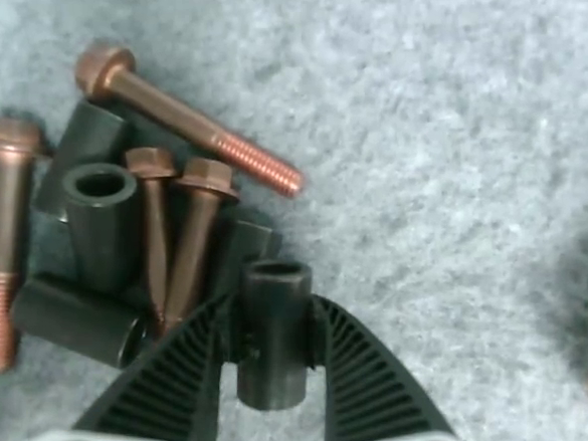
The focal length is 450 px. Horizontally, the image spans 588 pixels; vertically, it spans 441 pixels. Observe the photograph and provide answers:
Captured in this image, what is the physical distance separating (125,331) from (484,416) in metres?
0.104

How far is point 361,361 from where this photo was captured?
0.097 metres

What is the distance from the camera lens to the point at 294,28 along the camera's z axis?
14.8cm

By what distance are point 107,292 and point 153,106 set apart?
0.055 meters

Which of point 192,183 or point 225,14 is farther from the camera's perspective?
point 225,14

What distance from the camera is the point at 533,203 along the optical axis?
5.45 inches

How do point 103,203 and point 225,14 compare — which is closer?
point 103,203

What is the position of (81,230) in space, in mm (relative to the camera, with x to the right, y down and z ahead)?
(-54, 3, 117)

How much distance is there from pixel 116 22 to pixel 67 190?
0.227ft

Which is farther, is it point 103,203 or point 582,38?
point 582,38

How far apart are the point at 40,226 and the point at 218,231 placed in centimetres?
5.8

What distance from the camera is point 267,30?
148mm

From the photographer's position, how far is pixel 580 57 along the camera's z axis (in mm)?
144

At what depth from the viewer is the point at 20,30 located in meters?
0.151

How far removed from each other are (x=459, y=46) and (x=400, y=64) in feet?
0.065

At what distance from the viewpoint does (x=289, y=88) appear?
14.6 centimetres

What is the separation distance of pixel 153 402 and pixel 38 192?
77mm

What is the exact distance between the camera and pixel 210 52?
0.148 m

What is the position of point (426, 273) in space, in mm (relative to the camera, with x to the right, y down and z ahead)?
(40, 16, 137)

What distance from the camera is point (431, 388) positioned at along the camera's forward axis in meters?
0.133

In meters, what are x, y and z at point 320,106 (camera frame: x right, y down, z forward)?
(0.008, -0.036, 0.145)
